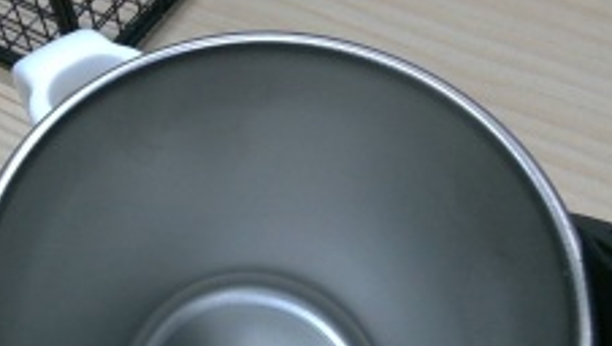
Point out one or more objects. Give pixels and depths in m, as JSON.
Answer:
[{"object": "cup", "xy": [266, 204], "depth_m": 0.107}]

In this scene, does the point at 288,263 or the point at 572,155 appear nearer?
the point at 288,263

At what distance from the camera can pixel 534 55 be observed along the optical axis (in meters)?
0.259

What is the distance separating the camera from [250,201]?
10.6 cm

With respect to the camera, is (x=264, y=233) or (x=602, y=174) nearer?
(x=264, y=233)

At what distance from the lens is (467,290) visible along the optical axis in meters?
0.097

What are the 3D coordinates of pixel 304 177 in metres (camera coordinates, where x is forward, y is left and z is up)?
(0.105, 0.001, -0.001)

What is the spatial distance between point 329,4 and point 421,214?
7.29 inches

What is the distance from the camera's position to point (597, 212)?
21.9 cm

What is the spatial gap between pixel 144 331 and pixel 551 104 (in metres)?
0.192

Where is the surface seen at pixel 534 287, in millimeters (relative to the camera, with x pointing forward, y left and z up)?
(88, -31, -16)

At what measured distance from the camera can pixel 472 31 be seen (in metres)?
0.264

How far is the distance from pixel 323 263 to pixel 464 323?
0.027 meters

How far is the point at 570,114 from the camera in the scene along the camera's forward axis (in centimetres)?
24.3

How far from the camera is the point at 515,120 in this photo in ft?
0.783

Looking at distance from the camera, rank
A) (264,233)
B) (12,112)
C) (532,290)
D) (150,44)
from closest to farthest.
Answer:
1. (532,290)
2. (264,233)
3. (12,112)
4. (150,44)

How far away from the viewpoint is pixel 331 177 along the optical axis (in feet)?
0.341

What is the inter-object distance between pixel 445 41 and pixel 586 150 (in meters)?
0.068
